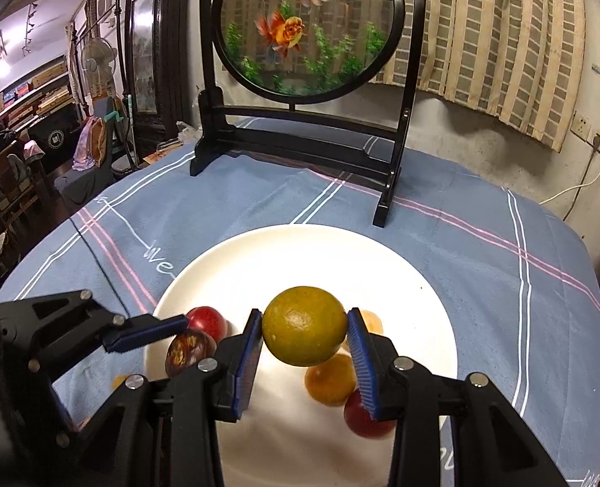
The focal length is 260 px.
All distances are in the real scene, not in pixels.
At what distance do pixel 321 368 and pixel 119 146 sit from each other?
221.9 cm

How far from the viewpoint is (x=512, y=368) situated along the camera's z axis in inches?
6.43

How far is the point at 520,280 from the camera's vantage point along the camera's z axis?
0.232 m

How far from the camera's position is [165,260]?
27.1 cm

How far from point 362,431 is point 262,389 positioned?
85 millimetres

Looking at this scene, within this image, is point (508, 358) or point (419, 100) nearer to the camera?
point (508, 358)

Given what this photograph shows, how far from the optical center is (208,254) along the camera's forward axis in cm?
24.4

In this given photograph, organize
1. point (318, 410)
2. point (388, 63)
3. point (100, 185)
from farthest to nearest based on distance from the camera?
point (100, 185) > point (388, 63) > point (318, 410)

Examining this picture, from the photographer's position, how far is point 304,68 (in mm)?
307

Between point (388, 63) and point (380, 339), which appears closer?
point (380, 339)

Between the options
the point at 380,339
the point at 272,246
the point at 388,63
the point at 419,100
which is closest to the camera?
the point at 380,339

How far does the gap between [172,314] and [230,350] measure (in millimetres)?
151

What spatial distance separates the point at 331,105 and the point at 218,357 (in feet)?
3.507

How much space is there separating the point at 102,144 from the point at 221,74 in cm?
101.4

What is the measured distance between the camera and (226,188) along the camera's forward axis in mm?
383

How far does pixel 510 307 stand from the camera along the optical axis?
21.1cm

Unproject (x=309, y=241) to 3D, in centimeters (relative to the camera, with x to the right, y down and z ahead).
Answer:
(0.9, -0.2, 26.7)

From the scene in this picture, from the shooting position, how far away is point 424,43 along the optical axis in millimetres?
563

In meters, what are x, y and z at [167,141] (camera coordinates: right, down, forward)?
(-0.713, -0.550, 1.179)

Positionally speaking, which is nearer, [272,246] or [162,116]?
[272,246]

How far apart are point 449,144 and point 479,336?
0.846 metres

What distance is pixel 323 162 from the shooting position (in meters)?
0.391

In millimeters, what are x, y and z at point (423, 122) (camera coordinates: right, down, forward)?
(451, -452, 803)
